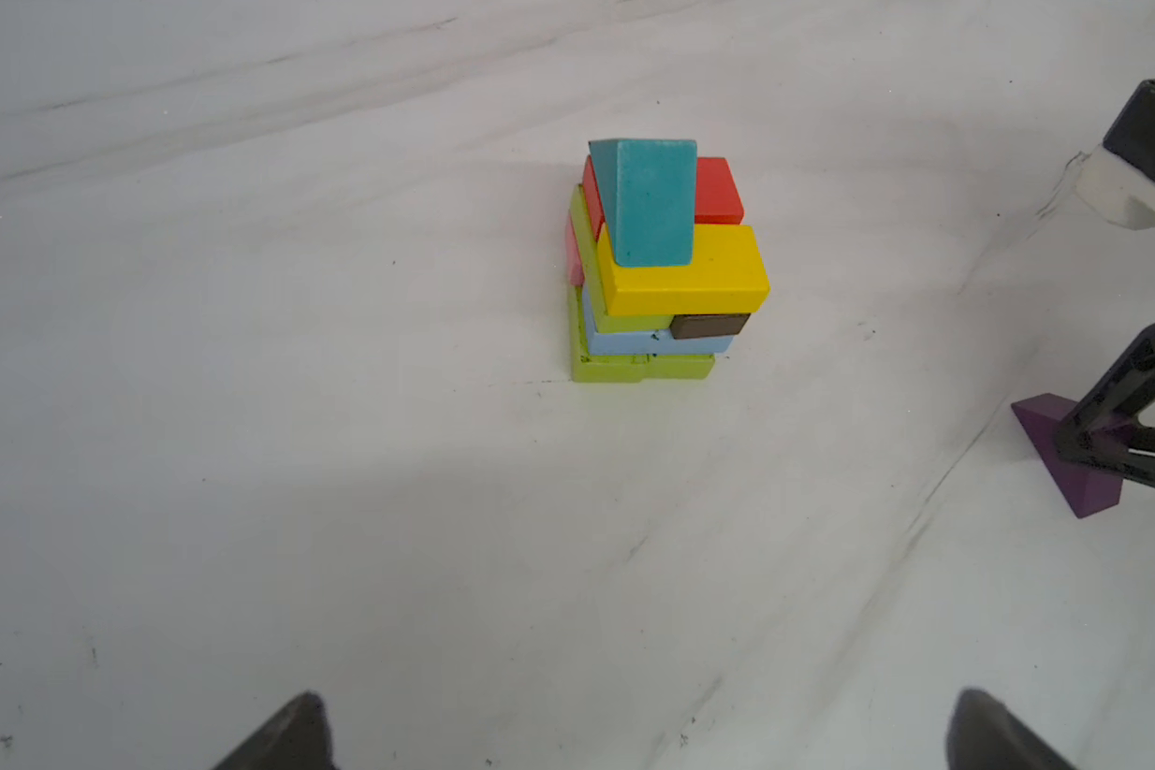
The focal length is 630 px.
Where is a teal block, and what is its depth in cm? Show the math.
Pixel: (645, 201)
Opposite edges: (602, 203), (694, 203)
Apparent size = 694 − 602 = 92 px
Actual size ≈ 3.3 cm
Distance = focal length × actual size ÷ apparent size = 630 × 3.3 ÷ 92 = 22.6 cm
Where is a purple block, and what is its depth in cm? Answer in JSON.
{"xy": [1089, 491], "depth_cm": 29.1}
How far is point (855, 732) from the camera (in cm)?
22.7
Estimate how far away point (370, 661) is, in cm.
20.4
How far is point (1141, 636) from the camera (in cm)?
27.3
